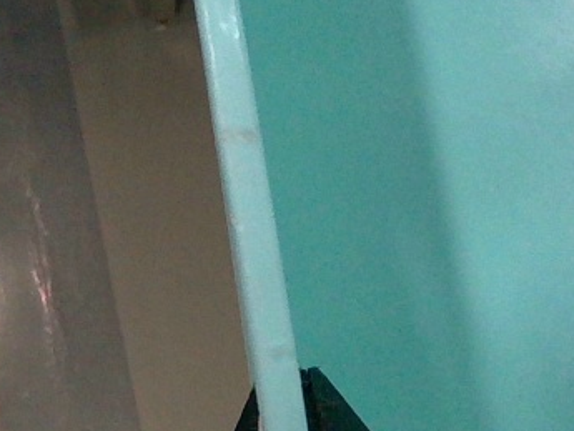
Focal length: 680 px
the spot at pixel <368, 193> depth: 164 mm
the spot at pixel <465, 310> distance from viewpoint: 164 mm
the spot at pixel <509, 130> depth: 172 mm
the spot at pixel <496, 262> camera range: 168 mm
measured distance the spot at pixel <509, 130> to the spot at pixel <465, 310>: 46 mm
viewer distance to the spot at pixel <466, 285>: 165 mm
